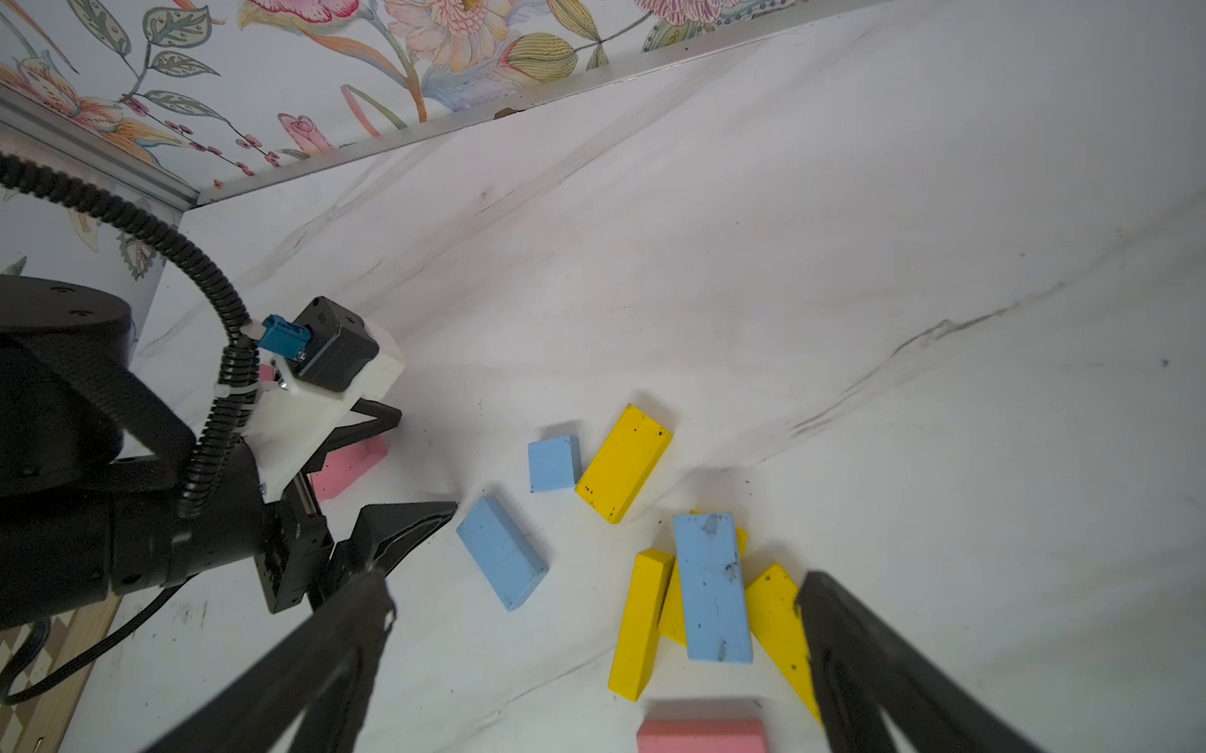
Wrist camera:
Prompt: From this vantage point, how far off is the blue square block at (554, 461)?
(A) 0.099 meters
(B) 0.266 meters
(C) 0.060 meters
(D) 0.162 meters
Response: (B) 0.266 meters

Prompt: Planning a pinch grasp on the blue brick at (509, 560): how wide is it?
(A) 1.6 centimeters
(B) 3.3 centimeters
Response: (B) 3.3 centimeters

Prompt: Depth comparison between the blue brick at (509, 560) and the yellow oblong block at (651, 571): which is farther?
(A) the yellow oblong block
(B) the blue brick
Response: (B) the blue brick

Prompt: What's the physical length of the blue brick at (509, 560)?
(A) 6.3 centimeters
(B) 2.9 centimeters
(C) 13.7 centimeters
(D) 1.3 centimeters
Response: (A) 6.3 centimeters

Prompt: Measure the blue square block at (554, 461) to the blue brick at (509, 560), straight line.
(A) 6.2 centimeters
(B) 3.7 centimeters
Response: (A) 6.2 centimeters

